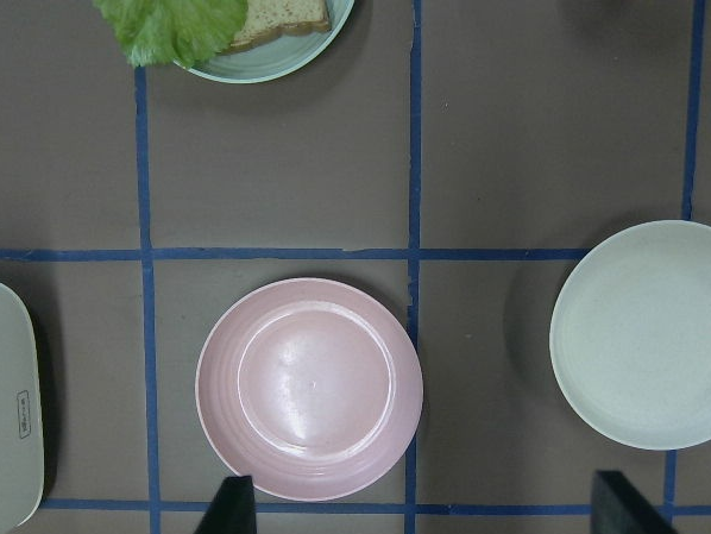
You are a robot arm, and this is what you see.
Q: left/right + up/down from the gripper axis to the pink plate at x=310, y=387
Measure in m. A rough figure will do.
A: 0.08 m left, 0.08 m down.
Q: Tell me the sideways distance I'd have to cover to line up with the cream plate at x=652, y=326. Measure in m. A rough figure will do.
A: 0.23 m right.
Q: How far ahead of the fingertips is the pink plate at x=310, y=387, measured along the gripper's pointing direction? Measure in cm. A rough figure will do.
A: 35 cm.
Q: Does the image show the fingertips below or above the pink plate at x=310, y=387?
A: Below.
